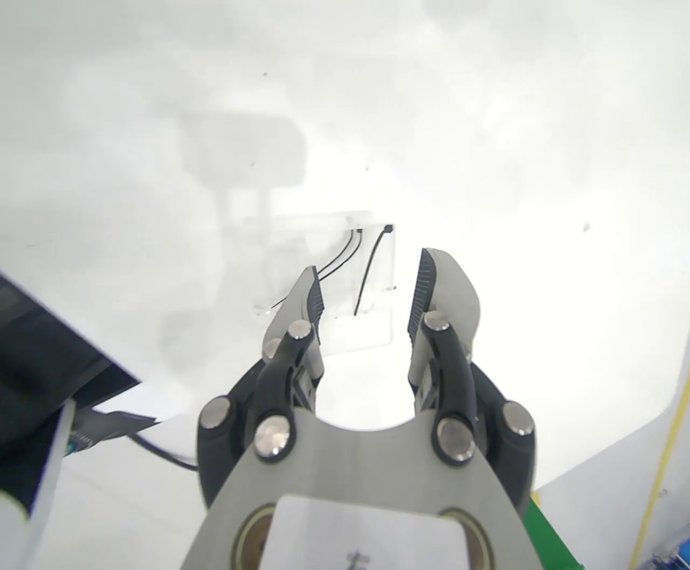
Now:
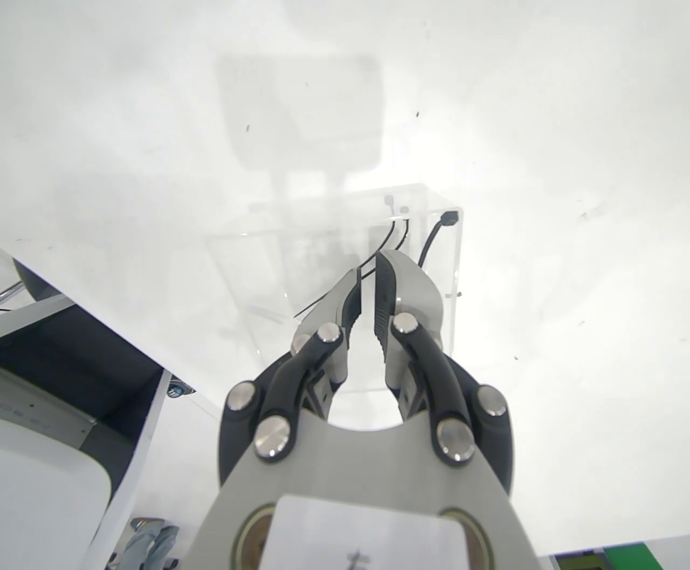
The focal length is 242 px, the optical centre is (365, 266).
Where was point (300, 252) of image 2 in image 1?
[282, 252]
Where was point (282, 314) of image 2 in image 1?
[260, 303]
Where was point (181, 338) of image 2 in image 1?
[156, 329]
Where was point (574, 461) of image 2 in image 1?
hidden
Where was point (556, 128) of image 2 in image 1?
[443, 185]
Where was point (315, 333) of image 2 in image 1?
moved
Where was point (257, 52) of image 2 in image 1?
[270, 118]
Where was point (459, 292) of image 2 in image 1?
[394, 285]
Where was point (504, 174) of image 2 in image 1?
[419, 207]
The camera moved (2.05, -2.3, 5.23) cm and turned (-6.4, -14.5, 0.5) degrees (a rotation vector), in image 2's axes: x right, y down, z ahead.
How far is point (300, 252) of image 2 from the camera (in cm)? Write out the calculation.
Match in image 1: (282, 252)
Lens distortion: small
Without the rotation = (282, 252) rotated by (6.4, 14.5, -0.5) degrees = (345, 226)
Shift in x = 345 - 300 = 45 px
Pixels from centre = 345 - 365 = -20 px
Depth = (focal length * move right - pixels from centre * move ahead) / shift = (242 * 2.05 - (-20) * 5.23) / 45 = (496.1 - (-104.6)) / 45 = 600.7 / 45 = 13.3 cm
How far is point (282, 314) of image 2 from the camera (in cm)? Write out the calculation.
Match in image 1: (260, 303)
Lens distortion: small
Without the rotation = (260, 303) rotated by (6.4, 14.5, -0.5) degrees = (328, 275)
Shift in x = 328 - 282 = 46 px
Pixels from centre = 328 - 365 = -37 px
Depth = (focal length * move right - pixels from centre * move ahead) / shift = (242 * 2.05 - (-37) * 5.23) / 46 = (496.1 - (-193.51)) / 46 = 689.61 / 46 = 15.0 cm
